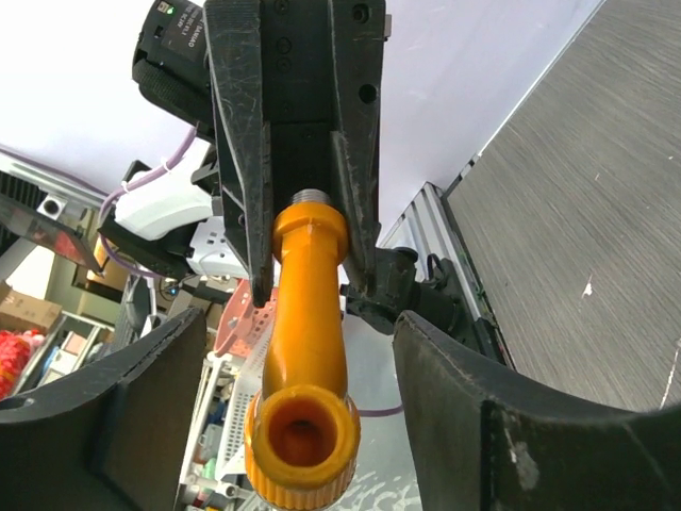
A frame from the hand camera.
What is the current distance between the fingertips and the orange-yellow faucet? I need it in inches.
2.3 in

